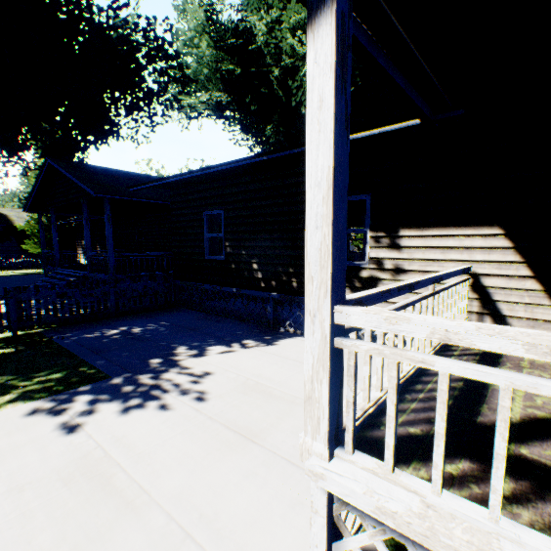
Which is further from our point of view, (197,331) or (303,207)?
(197,331)

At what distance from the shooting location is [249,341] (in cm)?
796

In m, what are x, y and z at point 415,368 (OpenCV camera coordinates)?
(1.58, 1.05, 3.41)

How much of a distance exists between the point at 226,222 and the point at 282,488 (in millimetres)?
8151

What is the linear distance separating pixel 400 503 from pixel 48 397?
564cm

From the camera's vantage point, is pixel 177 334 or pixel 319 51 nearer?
pixel 319 51

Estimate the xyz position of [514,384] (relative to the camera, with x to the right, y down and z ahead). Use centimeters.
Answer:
(106, 49, 132)

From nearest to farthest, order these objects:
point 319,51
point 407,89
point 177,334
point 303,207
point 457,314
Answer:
point 319,51, point 407,89, point 457,314, point 303,207, point 177,334

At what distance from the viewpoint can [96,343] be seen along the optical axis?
796cm

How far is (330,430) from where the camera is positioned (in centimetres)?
198

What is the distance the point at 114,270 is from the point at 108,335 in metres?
6.19

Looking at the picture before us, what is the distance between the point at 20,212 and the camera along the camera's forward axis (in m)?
39.0

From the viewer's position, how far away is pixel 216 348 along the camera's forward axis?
7461 millimetres

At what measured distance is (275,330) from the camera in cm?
893

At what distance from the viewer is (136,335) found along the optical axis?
861 cm

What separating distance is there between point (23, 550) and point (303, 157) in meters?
7.50

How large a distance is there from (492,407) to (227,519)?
259 cm

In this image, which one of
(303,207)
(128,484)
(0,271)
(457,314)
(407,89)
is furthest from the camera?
(0,271)

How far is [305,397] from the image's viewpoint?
6.72ft

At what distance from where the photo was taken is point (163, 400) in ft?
16.3

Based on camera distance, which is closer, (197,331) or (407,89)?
(407,89)

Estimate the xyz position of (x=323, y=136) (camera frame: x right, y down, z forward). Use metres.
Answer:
(0.28, -0.80, 1.82)

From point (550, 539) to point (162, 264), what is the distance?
2125 centimetres
